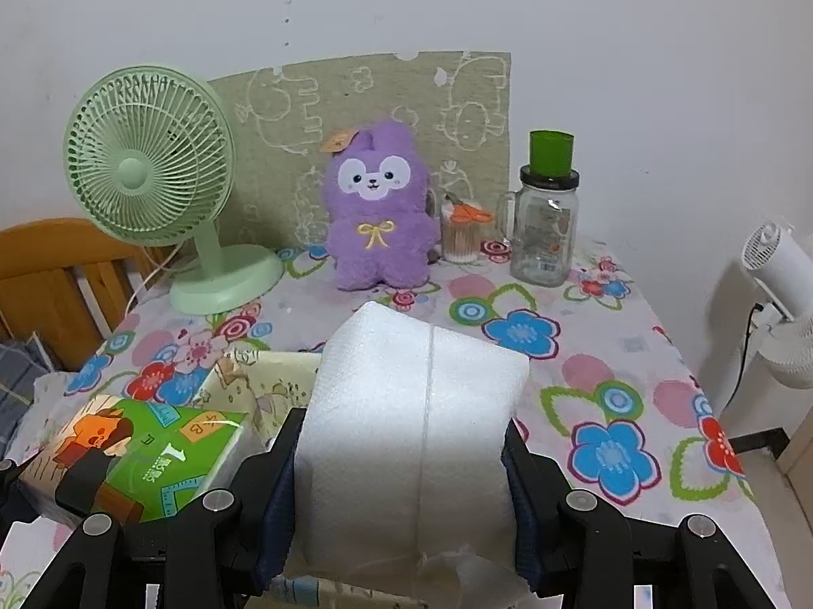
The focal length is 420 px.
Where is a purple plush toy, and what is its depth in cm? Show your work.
Pixel: (381, 237)
Endpoints: (326, 208), (424, 203)
Size in the image = √((424 - 326)² + (208 - 203)²) = 98 px
True size ≈ 12.4 cm
Distance from the camera = focal length · true size / size in the image = 420 · 12.4 / 98 = 53.1 cm
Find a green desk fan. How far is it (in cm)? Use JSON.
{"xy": [150, 160], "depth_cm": 34.7}
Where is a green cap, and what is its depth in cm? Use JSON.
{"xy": [551, 147], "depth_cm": 41.2}
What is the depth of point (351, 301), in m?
0.50
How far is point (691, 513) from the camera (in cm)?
23.0
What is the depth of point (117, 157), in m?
0.34
